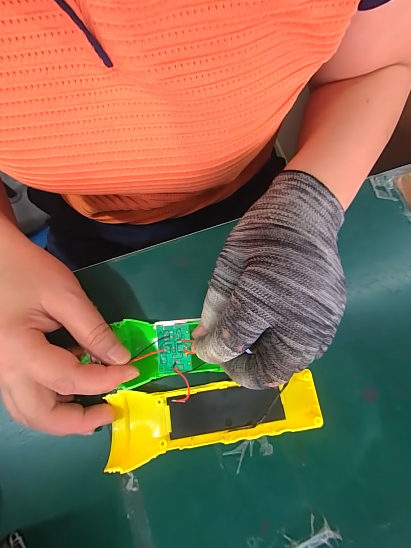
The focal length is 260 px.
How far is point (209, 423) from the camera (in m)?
0.19
